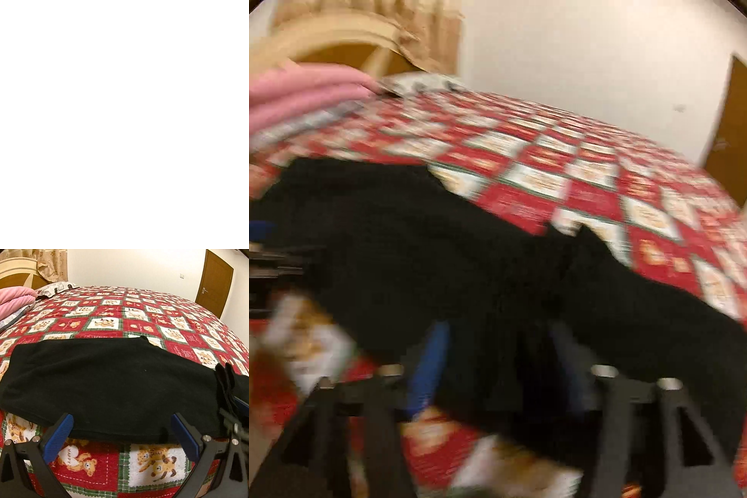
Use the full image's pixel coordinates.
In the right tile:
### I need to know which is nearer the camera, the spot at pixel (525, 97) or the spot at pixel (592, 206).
The spot at pixel (592, 206)

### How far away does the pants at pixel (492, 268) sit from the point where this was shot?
Approximately 15.9 cm

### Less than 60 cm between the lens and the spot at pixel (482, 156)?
Yes

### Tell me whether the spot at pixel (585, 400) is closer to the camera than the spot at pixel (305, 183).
Yes

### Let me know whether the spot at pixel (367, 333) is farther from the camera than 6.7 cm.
Yes

